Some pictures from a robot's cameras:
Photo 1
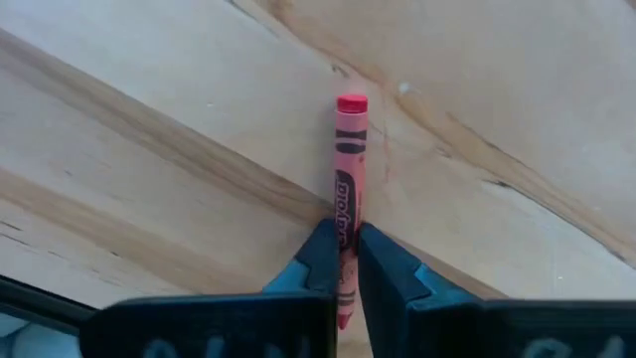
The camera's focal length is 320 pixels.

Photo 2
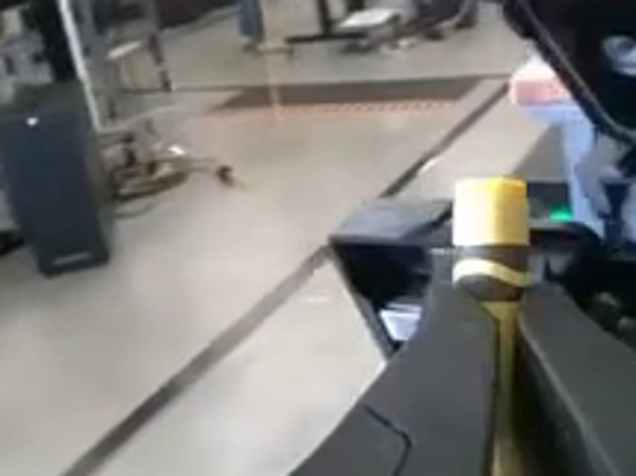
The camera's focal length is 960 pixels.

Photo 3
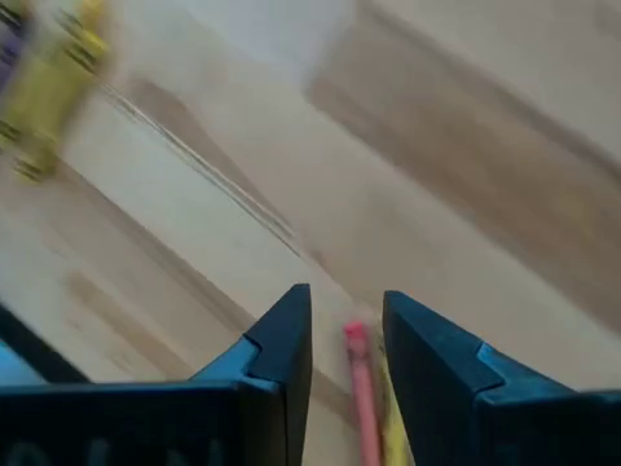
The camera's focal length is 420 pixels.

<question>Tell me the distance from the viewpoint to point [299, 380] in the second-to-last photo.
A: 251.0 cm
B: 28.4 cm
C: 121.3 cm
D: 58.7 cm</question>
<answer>A</answer>
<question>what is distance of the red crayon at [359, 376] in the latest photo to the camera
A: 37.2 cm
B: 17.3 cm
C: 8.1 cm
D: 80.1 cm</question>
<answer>B</answer>
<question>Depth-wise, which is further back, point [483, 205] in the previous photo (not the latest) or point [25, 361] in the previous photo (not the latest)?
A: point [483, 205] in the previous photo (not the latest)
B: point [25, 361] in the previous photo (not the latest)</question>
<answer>B</answer>
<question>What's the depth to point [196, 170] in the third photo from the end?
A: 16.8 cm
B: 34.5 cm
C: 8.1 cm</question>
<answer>C</answer>
